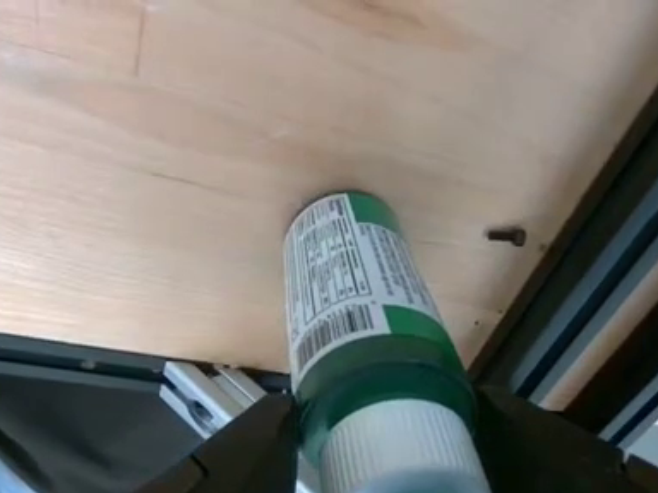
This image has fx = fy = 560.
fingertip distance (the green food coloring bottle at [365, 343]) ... 16 mm.
